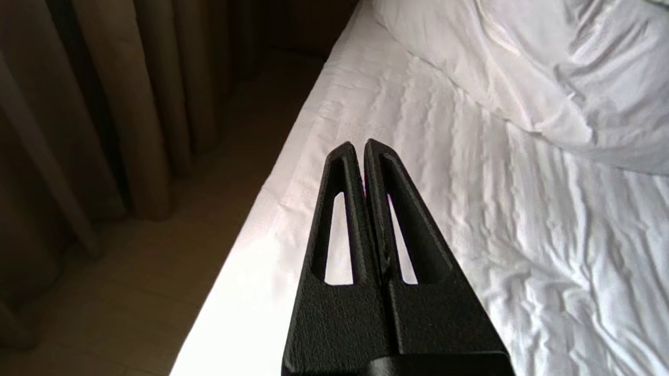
Of the two, the spot at pixel column 553, row 255 and the spot at pixel column 58, row 348, which is closest to the camera?
a: the spot at pixel column 58, row 348 b: the spot at pixel column 553, row 255
Answer:
b
Find the depth of the spot at pixel column 631, row 149.
a: 0.611 m b: 0.901 m
Answer:
b
Of the two, the spot at pixel column 405, row 39 and the spot at pixel column 555, row 270, which one is farther back?
a: the spot at pixel column 555, row 270 b: the spot at pixel column 405, row 39
Answer:
b
Tell me the distance between the spot at pixel column 553, row 255 and the spot at pixel column 405, row 39.
a: 2.159 m b: 0.997 m c: 1.467 m d: 0.677 m
Answer:
d
Depth of the spot at pixel column 371, row 63 from the viewer?
a: 4.048 m b: 2.104 m c: 1.093 m
Answer:
c
Find the distance between the spot at pixel column 340, row 88 and the camera.
a: 4.422 m b: 1.006 m c: 0.480 m d: 2.110 m
Answer:
b
Distance from the spot at pixel column 58, row 348 to the spot at pixel column 371, row 63?
a: 1.106 m b: 4.472 m c: 8.991 m d: 2.224 m
Answer:
a
What is the distance between the spot at pixel column 340, row 88 and the spot at pixel column 631, row 149, measured point to point?
a: 1.311 m b: 0.644 m c: 2.668 m
Answer:
b
